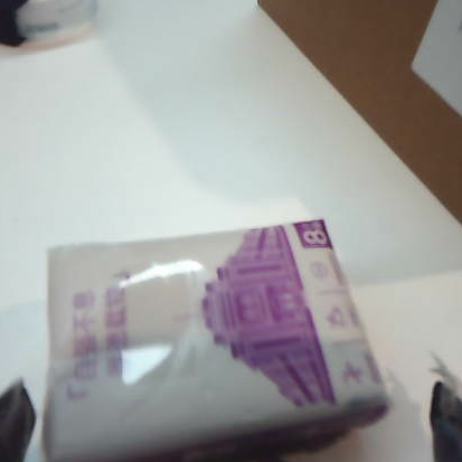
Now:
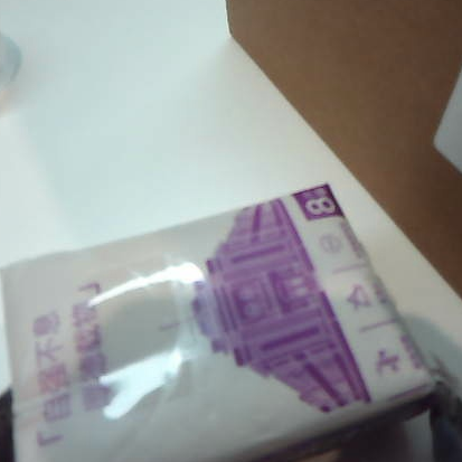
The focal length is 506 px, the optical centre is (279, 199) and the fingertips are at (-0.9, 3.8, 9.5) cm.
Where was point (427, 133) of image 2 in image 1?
[408, 61]
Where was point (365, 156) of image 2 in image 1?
[363, 85]
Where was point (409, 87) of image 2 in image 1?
[398, 30]
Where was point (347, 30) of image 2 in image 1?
out of view
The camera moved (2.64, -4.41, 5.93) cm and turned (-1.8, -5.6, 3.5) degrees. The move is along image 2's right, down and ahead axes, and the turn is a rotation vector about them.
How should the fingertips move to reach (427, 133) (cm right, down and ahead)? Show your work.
Same point in image 1: (408, 61)
Lens distortion: small
Without the rotation = (408, 61) rotated by (1.8, 5.6, -3.5) degrees = (454, 30)
Disparity in y = 30 − 133 = -103 px
Pixels from centre = 30 − 199 = -169 px
Depth = (focal length × move down − pixels from centre × move ahead) ÷ disparity = (506 × (-4.41) − (-169) × 5.93) ÷ (-103) = (-2231.46 − (-1002.17)) ÷ (-103) = -1229.29 ÷ (-103) = 11.9 cm
Right of the camera = (x − centre x) × depth ÷ focal length = (427 − 279) × 11.9 ÷ 506 = 3.5 cm
Down from the camera = (y − centre y) × depth ÷ focal length = (133 − 199) × 11.9 ÷ 506 = -1.6 cm
Offset = (right, down, depth) − fingertips = (3.5, -1.6, 11.9) − (-0.9, 3.8, 9.5) = (4.4, -5.4, 2.4) cm
Would the fingertips close on that exact spot? no
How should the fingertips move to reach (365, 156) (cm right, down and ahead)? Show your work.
Same point in image 1: (363, 85)
Lens distortion: small
Without the rotation = (363, 85) rotated by (1.8, 5.6, -3.5) degrees = (408, 59)
Disparity in y = 59 − 156 = -97 px
Pixels from centre = 59 − 199 = -140 px
Depth = (focal length × move down − pixels from centre × move ahead) ÷ disparity = (506 × (-4.41) − (-140) × 5.93) ÷ (-97) = (-2231.46 − (-830.2)) ÷ (-97) = -1401.26 ÷ (-97) = 14.4 cm
Right of the camera = (x − centre x) × depth ÷ focal length = (365 − 279) × 14.4 ÷ 506 = 2.4 cm
Down from the camera = (y − centre y) × depth ÷ focal length = (156 − 199) × 14.4 ÷ 506 = -1.2 cm
Offset = (right, down, depth) − fingertips = (2.4, -1.2, 14.4) − (-0.9, 3.8, 9.5) = (3.3, -5.0, 4.9) cm
Would the fingertips close on that exact spot? no
